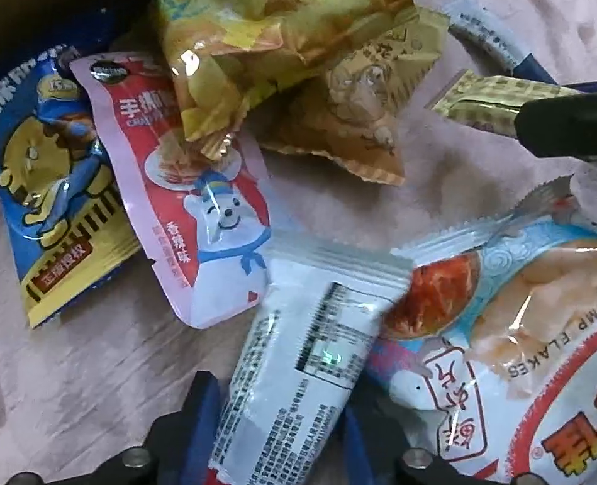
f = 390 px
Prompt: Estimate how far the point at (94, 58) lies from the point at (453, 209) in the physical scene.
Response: 14.8 cm.

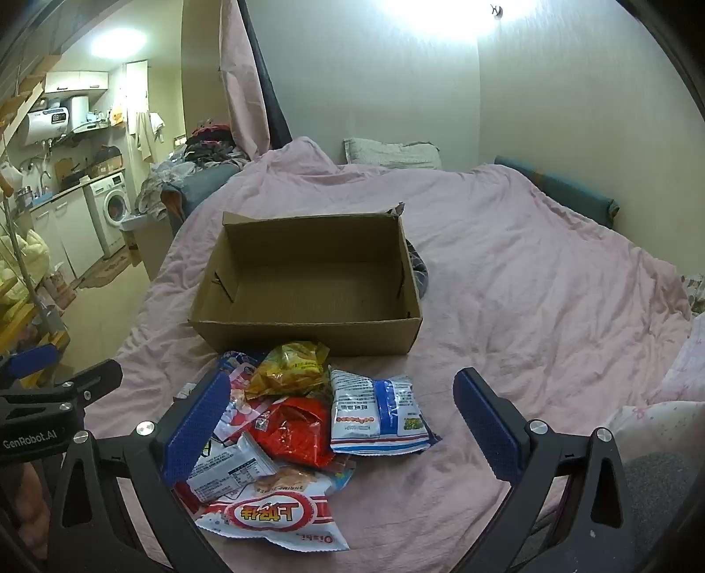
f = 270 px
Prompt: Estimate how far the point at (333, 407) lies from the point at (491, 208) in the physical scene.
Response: 90.8 cm.

